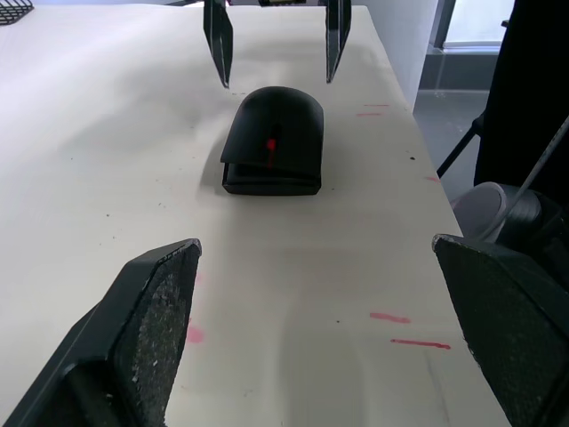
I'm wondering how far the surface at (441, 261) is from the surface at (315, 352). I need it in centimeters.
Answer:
They're about 6.9 cm apart.
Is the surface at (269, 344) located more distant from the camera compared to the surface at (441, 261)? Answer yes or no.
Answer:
yes
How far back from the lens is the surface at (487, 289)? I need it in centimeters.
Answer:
7.7 cm from the camera.
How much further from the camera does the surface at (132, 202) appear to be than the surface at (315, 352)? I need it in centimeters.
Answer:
8.0 cm, approximately.
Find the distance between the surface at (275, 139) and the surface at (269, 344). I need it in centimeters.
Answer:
Close to 12.0 cm.
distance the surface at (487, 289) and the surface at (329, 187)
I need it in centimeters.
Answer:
approx 15.9 cm
